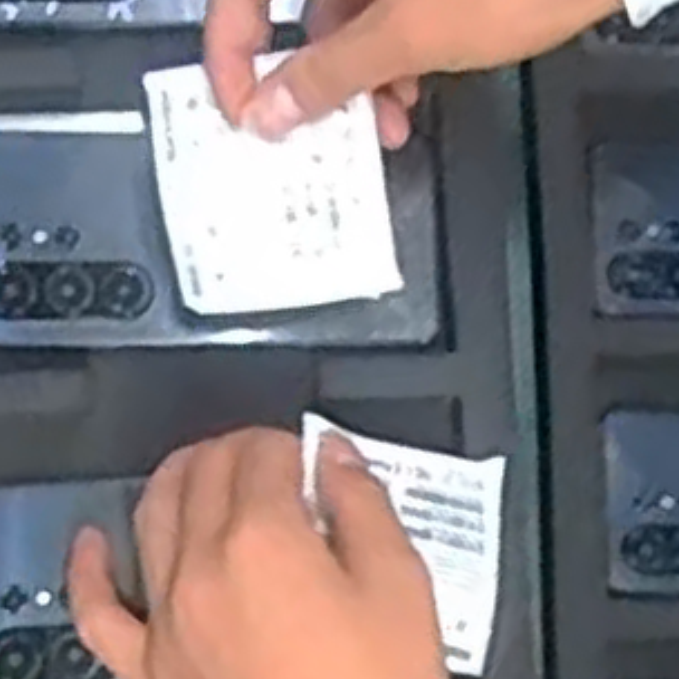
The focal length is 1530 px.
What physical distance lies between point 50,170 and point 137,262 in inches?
1.83

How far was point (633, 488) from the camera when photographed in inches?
25.77

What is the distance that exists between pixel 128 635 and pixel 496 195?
26.6 centimetres

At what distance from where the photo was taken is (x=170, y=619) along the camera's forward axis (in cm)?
47.2

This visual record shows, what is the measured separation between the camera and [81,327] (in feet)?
1.771

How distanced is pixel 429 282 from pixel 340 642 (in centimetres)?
15.9

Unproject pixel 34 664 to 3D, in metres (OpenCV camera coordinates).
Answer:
(-0.103, 0.110, 0.525)

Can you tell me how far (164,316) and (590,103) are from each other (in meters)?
0.232

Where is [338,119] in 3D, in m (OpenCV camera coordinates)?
(0.000, -0.071, 0.489)

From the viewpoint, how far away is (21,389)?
1.731 feet

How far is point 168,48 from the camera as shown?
1.835ft

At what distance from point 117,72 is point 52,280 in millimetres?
81

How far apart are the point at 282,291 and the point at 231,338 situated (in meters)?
0.053

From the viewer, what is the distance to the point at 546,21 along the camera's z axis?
0.455 meters

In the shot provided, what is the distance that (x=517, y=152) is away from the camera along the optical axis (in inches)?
26.24

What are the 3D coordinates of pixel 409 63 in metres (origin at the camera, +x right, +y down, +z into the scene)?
(0.022, -0.085, 0.470)

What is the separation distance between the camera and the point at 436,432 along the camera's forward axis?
1.784 feet

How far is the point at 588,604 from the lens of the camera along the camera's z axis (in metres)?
0.647
